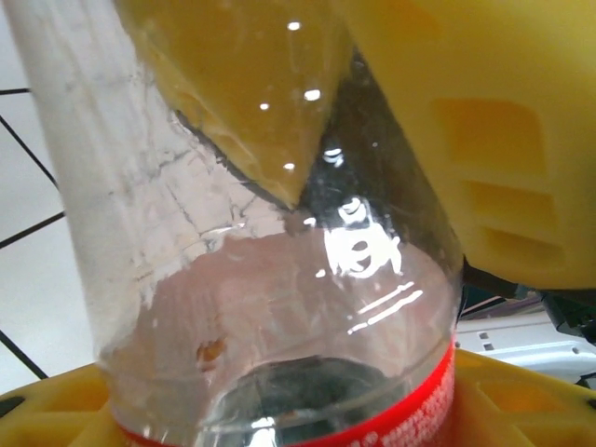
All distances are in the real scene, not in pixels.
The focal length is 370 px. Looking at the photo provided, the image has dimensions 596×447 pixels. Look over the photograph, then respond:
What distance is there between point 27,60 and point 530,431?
0.39 meters

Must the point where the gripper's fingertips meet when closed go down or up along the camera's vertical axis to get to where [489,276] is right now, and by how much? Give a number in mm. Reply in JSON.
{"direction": "up", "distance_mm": 23}

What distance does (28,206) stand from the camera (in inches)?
10.02

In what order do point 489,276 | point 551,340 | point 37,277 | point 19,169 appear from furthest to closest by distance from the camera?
point 551,340, point 19,169, point 37,277, point 489,276

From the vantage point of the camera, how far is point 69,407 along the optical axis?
6.8cm

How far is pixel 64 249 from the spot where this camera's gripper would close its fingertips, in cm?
23.8

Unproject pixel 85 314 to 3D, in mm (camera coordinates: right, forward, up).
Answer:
(-147, 254, -62)

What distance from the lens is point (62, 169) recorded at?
0.924ft

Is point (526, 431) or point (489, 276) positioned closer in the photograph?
point (526, 431)

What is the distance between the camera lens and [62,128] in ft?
0.96

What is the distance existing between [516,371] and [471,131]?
2.36 inches

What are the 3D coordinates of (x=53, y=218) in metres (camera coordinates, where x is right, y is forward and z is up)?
(-0.177, 0.266, 0.005)

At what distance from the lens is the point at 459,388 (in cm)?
6.8

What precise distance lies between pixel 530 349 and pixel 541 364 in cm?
1.5

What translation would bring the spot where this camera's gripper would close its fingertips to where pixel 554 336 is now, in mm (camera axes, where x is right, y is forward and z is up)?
(237, 242, -68)

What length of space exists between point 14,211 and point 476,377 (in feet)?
0.94

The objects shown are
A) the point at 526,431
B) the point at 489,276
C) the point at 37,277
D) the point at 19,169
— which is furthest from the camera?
the point at 19,169

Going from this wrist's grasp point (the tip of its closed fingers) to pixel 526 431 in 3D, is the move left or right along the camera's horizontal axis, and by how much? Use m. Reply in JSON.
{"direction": "right", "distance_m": 0.034}

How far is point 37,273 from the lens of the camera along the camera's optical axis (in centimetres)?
24.0

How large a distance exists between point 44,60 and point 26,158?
0.10 m

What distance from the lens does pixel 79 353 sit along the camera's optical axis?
0.785 ft

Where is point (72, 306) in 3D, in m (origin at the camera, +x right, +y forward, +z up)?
(-0.153, 0.249, -0.055)

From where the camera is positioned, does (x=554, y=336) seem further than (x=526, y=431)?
Yes

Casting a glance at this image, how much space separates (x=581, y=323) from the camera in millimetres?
178

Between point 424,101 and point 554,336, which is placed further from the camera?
point 554,336

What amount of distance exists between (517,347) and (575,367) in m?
0.06

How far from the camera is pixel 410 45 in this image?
0.102 feet
